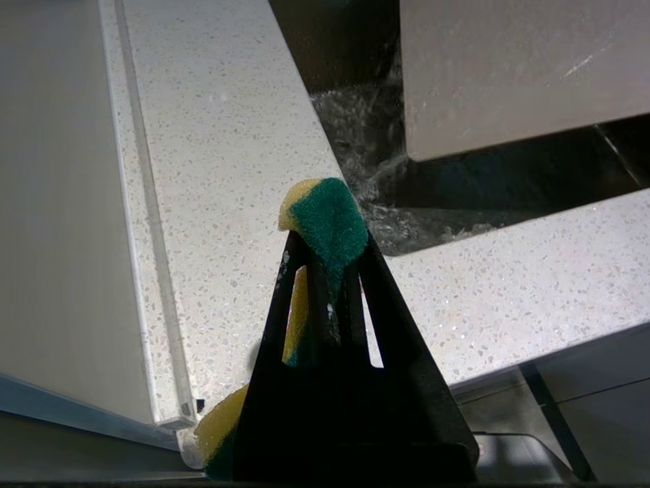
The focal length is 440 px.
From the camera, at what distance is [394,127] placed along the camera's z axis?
2.332ft

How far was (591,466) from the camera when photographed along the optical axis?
0.876 metres

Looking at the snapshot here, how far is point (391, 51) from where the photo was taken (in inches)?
27.94

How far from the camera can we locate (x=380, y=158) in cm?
67.4

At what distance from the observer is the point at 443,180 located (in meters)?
0.663

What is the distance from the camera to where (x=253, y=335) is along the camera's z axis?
30.6 cm

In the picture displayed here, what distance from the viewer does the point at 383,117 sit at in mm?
714
